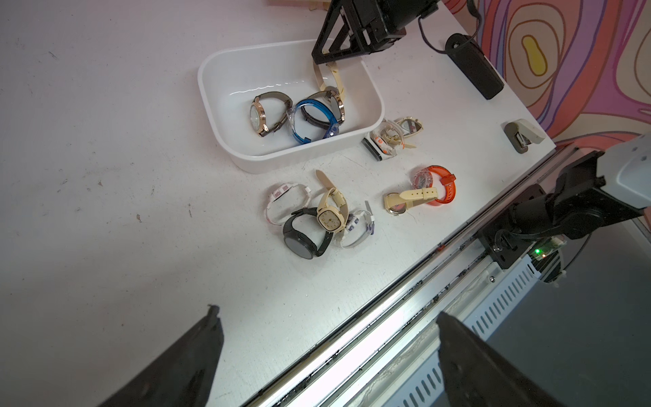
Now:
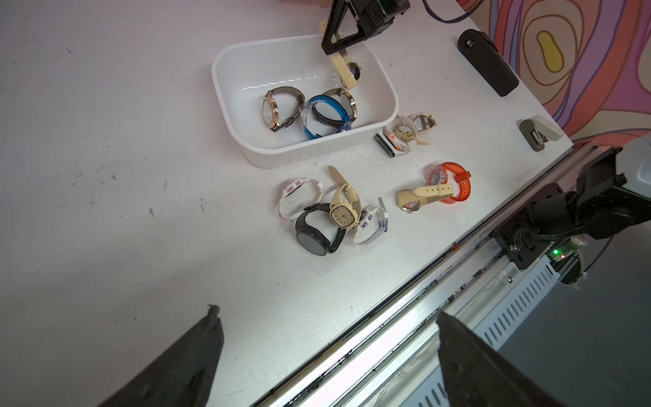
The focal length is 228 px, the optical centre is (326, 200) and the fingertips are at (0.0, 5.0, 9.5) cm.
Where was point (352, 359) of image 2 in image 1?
[339, 359]
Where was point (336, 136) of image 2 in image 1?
[324, 142]
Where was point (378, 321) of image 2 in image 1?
[364, 321]
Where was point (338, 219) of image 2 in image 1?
[325, 223]
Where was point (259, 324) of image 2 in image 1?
[247, 327]
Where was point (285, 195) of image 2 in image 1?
[273, 200]
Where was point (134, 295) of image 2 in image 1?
[122, 301]
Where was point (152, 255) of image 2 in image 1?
[140, 261]
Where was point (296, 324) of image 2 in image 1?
[284, 327]
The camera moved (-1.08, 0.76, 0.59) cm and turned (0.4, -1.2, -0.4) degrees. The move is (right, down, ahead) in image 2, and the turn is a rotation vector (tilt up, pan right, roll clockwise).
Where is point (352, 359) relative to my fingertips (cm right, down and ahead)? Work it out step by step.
Same point in image 1: (339, 359)
Lens distortion: small
Corrected for the turn = (339, 359) rotated by (-0.4, 1.2, 0.4) degrees = (343, 362)
Disparity in x = 343 - 352 = -9 px, too small to triangulate
Estimated depth ≈ 27.4 cm
Right of the camera ≈ 3.1 cm
Down from the camera ≈ 18.0 cm
From the fingertips = (right, down, depth) - fingertips = (3.1, 18.0, 27.4) - (0.0, 5.0, 9.5) = (3.1, 13.0, 17.9) cm
If I closed now, would that point be between the fingertips? no
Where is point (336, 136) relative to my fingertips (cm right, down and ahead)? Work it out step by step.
Same point in image 1: (324, 142)
Lens distortion: small
Corrected for the turn = (324, 142) rotated by (-0.4, 1.2, 0.4) degrees = (329, 144)
Disparity in y = 144 - 136 = 8 px, too small to triangulate
Estimated depth ≈ 29.3 cm
Right of the camera ≈ 1.4 cm
Down from the camera ≈ -7.6 cm
From the fingertips = (right, down, depth) - fingertips = (1.4, -7.6, 29.3) - (0.0, 5.0, 9.5) = (1.4, -12.6, 19.8) cm
If I closed now, would that point be between the fingertips? no
